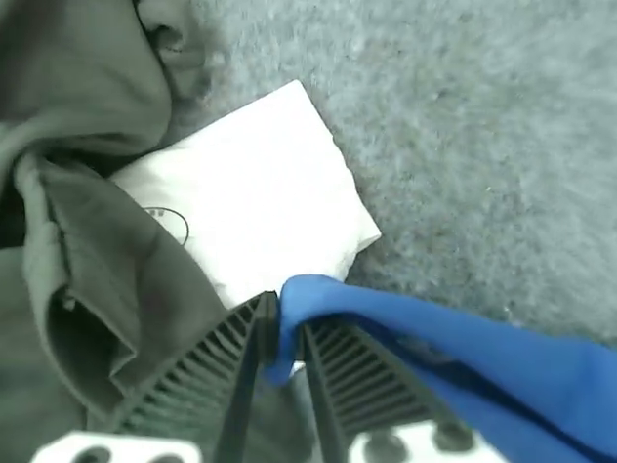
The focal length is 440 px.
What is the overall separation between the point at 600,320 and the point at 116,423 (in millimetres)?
169

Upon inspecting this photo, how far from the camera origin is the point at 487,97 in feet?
0.58

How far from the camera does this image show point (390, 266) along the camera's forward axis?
0.549 feet

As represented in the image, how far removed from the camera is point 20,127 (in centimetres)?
11.7

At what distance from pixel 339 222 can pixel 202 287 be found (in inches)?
2.00

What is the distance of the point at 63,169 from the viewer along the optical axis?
0.12m

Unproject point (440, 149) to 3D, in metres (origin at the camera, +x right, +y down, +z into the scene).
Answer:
(0.052, -0.032, 0.174)

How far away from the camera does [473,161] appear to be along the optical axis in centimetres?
17.4

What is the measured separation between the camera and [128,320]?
116mm

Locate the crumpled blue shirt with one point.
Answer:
(465, 357)

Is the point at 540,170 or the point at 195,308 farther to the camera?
the point at 540,170

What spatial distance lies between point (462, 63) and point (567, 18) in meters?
0.05

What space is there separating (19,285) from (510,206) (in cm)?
16.3

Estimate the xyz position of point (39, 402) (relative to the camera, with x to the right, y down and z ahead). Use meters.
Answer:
(-0.065, 0.042, 0.107)

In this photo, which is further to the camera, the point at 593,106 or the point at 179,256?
the point at 593,106

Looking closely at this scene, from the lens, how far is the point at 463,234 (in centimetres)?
16.9

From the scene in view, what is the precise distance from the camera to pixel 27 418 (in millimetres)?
106

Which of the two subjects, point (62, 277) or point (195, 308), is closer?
point (62, 277)
